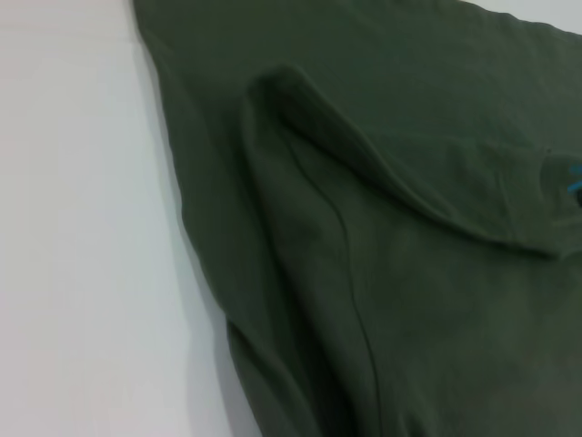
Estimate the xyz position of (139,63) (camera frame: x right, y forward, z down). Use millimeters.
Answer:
(-77, 296, -84)

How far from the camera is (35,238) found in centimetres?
21.8

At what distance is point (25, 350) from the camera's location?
193 mm

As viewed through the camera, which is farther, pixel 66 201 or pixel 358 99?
pixel 358 99

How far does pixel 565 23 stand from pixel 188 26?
41.4 centimetres

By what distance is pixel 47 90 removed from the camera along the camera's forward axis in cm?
25.9

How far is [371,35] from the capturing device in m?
0.401

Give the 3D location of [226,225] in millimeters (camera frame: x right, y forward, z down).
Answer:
(-27, 256, 2)

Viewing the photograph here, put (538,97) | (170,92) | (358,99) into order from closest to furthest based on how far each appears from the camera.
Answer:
(170,92), (358,99), (538,97)

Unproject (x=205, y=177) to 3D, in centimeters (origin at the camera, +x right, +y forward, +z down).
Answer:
(-3.8, 26.7, -2.2)

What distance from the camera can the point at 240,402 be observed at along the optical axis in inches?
8.43

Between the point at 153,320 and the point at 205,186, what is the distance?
0.073 meters

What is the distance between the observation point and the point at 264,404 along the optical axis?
0.701 feet

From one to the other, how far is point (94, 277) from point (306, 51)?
8.40 inches

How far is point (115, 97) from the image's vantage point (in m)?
0.275

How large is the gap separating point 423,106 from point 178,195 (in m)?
0.198

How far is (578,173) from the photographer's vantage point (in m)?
0.399

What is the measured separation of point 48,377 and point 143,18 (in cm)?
20.8

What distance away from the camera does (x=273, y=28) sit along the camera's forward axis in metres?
0.359

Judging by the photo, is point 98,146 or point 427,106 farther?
point 427,106

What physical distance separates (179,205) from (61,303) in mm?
70

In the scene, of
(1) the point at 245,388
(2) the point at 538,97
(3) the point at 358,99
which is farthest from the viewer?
(2) the point at 538,97

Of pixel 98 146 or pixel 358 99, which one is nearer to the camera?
pixel 98 146
